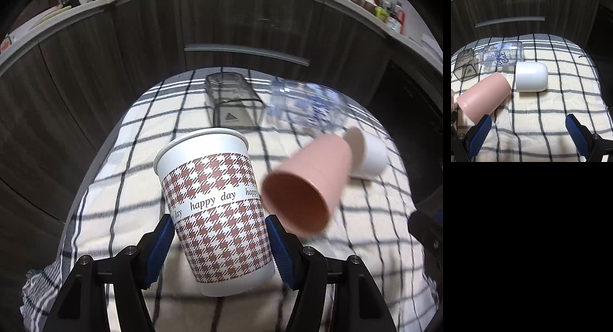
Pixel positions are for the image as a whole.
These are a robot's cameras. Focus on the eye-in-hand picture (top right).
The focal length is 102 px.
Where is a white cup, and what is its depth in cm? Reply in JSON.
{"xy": [531, 76], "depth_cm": 19.2}
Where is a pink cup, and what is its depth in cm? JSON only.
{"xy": [485, 94], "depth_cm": 17.2}
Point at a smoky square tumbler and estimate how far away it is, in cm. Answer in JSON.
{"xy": [465, 65], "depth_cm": 22.7}
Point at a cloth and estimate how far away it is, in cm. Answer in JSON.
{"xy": [543, 122], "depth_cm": 19.8}
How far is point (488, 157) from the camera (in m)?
0.16
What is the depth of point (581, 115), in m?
0.20
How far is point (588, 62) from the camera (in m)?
0.29
